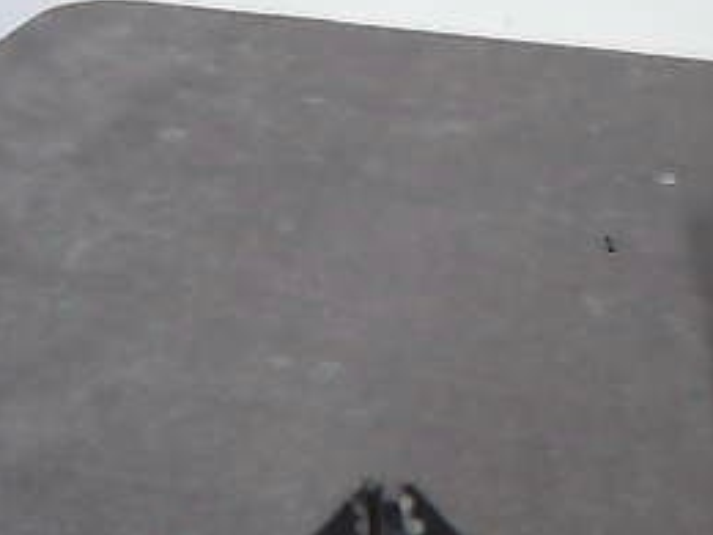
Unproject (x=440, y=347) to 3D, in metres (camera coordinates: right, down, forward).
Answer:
(0.029, 0.028, 0.430)

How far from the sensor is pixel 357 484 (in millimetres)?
359

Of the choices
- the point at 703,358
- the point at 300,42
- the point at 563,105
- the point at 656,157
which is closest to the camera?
the point at 703,358

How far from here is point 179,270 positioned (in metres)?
0.47

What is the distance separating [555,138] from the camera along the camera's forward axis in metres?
0.62

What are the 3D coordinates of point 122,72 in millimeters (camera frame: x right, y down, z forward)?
(-125, -104, 671)

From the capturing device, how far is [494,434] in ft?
1.27

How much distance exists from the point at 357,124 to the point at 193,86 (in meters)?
0.10

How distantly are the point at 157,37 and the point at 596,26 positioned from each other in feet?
0.86

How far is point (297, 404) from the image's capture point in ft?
1.29

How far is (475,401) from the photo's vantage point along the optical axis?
401mm

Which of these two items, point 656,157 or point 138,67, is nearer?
point 656,157

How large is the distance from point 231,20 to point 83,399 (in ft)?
1.39

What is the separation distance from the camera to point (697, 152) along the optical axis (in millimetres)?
609

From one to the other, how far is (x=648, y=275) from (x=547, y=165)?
110 mm

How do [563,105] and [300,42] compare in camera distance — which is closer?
[563,105]

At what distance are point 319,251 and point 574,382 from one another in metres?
0.12

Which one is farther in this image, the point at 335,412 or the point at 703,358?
the point at 703,358

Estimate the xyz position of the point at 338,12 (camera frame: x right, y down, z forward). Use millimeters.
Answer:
(-11, -157, 769)

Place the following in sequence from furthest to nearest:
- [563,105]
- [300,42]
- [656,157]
[300,42]
[563,105]
[656,157]

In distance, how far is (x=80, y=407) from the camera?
0.39 m

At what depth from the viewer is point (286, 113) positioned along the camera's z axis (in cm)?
62.6

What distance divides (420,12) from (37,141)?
0.919 feet
